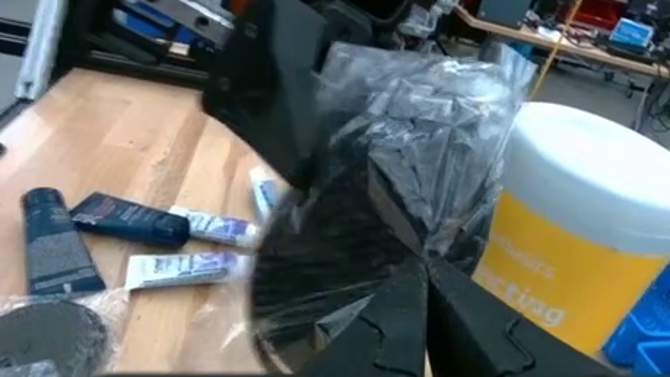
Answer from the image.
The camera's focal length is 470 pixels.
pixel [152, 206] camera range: 45.0 centimetres
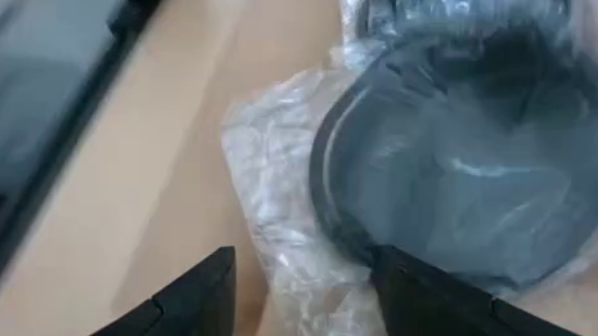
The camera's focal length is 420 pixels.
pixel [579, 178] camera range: 12.1 centimetres
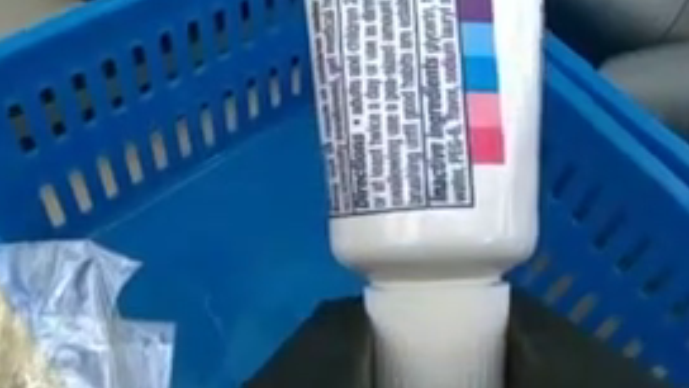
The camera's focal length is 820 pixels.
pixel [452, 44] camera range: 9.1 centimetres
